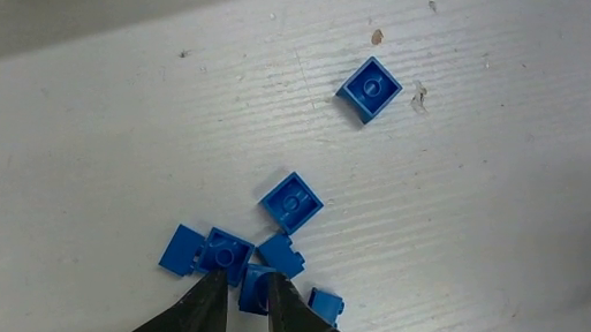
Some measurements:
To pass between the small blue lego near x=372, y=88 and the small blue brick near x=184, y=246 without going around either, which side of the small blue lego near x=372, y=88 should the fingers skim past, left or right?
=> left
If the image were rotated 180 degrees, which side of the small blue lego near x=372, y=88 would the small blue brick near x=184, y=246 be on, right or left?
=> right
